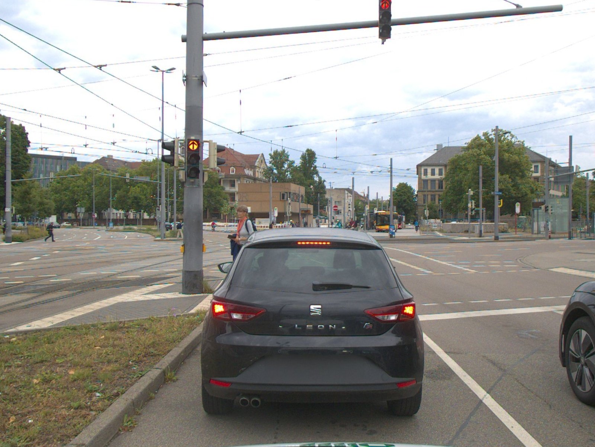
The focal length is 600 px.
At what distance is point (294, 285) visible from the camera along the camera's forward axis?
14.0 ft

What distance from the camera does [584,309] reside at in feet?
17.9

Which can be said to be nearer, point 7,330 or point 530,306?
point 7,330

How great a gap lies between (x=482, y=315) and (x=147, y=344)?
19.7ft

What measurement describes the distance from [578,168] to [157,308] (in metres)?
48.9

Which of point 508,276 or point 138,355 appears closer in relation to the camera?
point 138,355

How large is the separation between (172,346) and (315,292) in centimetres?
319

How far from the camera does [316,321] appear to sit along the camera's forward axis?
4157 millimetres

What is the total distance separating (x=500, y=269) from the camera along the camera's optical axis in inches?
862

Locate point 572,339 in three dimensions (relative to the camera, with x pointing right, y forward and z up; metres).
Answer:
(2.58, 5.58, -1.04)

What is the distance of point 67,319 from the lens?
31.8ft

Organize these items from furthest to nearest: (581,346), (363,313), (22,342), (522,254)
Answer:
(522,254)
(22,342)
(581,346)
(363,313)

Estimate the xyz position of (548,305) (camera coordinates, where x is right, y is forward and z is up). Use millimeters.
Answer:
(4975, 11787, -1551)

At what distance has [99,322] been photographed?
27.6ft

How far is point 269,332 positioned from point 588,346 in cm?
300

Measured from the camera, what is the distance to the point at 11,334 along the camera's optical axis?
312 inches

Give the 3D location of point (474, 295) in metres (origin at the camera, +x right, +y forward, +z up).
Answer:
(3.98, 13.44, -1.54)

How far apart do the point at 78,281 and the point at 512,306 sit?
11.5 m

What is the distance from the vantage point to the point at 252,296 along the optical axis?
4245mm

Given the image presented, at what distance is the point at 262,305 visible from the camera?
4.21 m

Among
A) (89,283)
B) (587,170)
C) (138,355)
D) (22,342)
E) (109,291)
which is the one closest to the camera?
(138,355)

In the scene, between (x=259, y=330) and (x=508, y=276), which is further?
(x=508, y=276)

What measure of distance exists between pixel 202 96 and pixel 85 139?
2218cm
